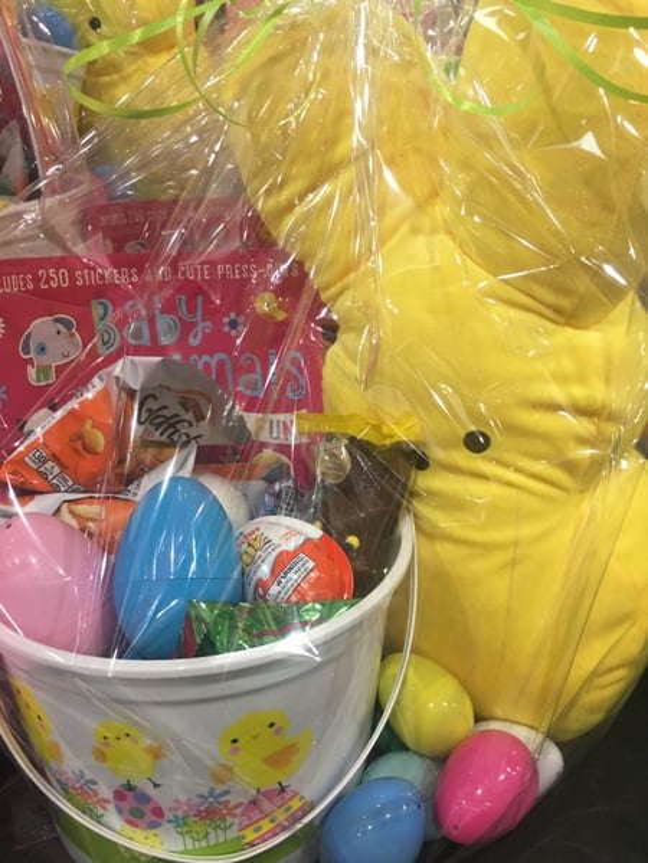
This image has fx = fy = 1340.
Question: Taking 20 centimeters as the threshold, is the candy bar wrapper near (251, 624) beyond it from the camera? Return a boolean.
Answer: True

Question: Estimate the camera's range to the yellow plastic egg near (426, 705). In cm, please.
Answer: It's roughly 64.5 centimeters from the lens.

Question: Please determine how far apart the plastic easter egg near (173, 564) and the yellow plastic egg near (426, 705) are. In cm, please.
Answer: roughly 15.0 centimeters

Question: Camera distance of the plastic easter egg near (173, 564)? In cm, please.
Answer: About 58.5 centimeters from the camera.

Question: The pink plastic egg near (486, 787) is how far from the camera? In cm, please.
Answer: 61.9 centimeters.

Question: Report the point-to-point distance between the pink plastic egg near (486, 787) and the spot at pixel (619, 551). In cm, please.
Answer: Somewhere around 12.9 centimeters.

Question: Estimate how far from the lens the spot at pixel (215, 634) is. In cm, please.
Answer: Approximately 56.8 centimeters.

